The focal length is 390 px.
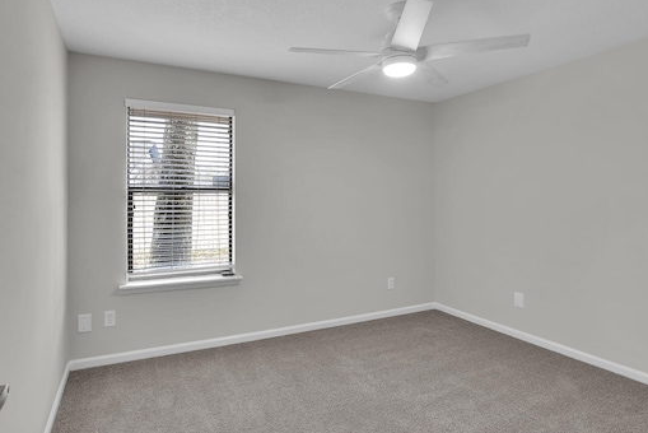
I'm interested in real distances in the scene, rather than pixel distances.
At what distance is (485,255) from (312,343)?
6.45 feet

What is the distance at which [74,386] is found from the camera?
2.63 metres

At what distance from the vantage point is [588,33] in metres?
2.75

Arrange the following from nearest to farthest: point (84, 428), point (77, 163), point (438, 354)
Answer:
point (84, 428) < point (77, 163) < point (438, 354)

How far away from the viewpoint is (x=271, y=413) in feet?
7.91

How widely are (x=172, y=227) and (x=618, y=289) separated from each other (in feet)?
11.4

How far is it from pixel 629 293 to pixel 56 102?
13.6 ft

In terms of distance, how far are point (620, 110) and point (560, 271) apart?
1336mm

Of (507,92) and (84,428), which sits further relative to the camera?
(507,92)

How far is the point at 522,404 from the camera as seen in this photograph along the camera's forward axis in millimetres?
2616

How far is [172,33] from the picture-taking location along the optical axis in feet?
8.29

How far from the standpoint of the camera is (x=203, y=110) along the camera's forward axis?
3.26m

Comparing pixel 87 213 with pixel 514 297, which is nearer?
pixel 87 213

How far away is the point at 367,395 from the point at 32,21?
2.82m

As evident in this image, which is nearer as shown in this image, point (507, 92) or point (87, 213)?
point (87, 213)

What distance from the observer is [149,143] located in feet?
10.2

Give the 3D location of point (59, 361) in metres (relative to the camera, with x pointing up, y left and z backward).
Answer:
(-0.94, 1.72, -2.45)

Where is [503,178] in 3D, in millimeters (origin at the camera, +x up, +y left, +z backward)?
(366, -1711, -3898)

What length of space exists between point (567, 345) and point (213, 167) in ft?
10.9

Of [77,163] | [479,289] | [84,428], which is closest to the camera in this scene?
[84,428]

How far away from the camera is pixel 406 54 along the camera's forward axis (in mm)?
2149

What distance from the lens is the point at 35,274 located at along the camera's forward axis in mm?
1755

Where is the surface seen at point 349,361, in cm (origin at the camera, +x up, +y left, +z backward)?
(-115, -19, -320)
